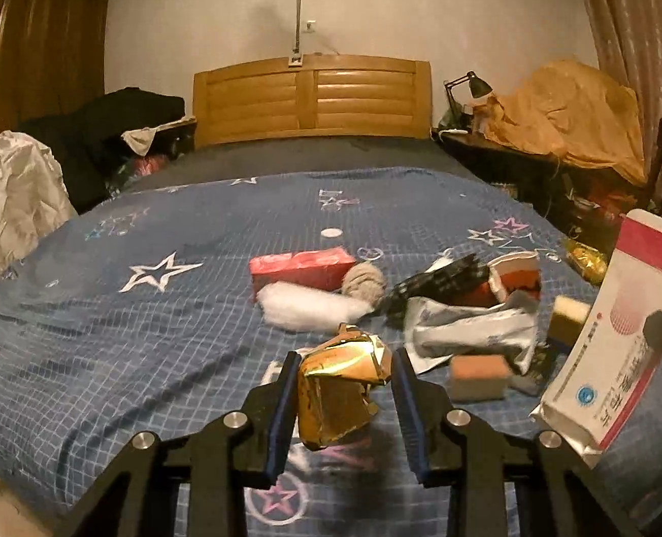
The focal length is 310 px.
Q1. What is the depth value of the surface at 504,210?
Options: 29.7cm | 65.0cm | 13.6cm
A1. 65.0cm

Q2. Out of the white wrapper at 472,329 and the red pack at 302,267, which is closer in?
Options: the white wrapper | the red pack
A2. the white wrapper

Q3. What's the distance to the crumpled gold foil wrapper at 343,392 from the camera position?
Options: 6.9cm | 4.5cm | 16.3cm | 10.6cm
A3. 10.6cm

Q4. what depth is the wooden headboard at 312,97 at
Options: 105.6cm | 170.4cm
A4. 170.4cm

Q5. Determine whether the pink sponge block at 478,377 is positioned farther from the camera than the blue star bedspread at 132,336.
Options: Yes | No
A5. No

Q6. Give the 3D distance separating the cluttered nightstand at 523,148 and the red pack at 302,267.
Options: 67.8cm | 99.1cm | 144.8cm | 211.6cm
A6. 144.8cm

